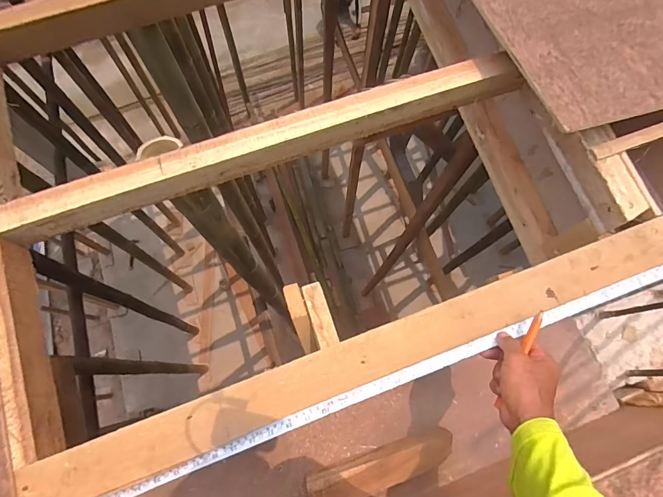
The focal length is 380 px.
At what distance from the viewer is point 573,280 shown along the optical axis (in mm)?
585

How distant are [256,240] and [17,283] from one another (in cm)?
156.7

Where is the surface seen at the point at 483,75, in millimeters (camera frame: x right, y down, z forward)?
(262, -301, 688)

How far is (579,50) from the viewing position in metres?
0.632

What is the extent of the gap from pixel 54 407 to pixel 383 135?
218.0cm

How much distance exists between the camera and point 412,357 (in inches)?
20.99

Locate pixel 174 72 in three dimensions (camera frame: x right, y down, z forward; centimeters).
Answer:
(-39.4, -44.1, 96.0)

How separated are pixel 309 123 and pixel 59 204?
41.4 cm

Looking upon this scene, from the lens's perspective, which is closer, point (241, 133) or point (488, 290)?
point (488, 290)

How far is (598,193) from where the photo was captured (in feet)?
2.163

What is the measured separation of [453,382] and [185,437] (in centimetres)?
47.2

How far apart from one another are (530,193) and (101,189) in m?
0.834

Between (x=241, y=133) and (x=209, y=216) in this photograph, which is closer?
(x=241, y=133)

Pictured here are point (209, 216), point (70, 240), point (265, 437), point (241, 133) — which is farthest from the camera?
point (70, 240)

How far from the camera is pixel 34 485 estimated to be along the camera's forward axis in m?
0.465

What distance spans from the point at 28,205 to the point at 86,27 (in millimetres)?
440

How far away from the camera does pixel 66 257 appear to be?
1.988 meters

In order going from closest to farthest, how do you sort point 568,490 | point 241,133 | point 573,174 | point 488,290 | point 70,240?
1. point 568,490
2. point 488,290
3. point 241,133
4. point 573,174
5. point 70,240

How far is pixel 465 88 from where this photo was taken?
0.693 meters

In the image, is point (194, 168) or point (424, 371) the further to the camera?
point (194, 168)

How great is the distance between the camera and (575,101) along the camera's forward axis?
0.591 m

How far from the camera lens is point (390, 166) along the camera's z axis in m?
2.326

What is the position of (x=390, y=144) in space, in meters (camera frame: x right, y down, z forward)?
(0.347, -0.612, 2.305)
